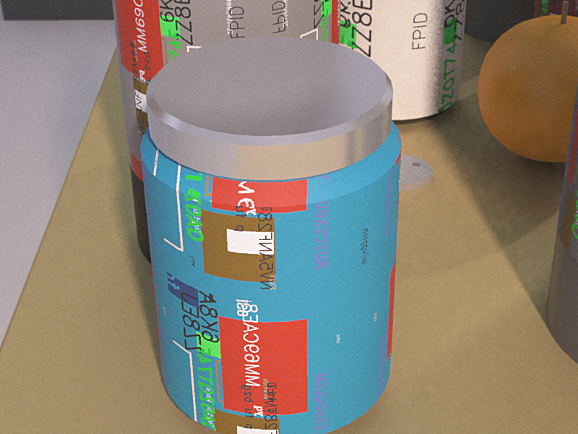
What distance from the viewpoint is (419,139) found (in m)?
0.541

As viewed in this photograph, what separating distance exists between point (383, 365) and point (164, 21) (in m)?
0.143

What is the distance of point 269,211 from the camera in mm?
305

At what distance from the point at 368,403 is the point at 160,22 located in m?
0.152

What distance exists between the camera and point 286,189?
305mm

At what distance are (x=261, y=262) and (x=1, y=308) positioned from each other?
175.2 cm

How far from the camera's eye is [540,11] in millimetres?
572

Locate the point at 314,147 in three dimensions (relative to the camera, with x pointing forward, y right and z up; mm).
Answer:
(300, 7, 20)

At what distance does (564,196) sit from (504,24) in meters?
0.276

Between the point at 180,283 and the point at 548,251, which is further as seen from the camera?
the point at 548,251

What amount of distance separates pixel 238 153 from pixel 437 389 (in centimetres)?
13.2

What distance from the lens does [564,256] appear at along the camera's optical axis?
1.266ft

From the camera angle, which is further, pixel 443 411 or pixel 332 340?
pixel 443 411

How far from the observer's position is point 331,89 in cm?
32.3

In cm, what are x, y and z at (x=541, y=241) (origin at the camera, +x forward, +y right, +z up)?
(46.1, 10.9, -1.0)

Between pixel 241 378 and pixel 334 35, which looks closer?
pixel 241 378

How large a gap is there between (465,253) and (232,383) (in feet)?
0.495

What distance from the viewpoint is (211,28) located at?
14.79 inches

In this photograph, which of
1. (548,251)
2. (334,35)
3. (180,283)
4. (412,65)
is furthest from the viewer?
(412,65)

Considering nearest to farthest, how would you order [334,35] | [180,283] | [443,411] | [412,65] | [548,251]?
[180,283]
[443,411]
[334,35]
[548,251]
[412,65]

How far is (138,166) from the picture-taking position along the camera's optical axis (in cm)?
42.8

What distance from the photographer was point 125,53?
404 millimetres

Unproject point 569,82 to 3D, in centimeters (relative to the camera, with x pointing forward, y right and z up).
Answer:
(47.6, 12.5, 6.0)
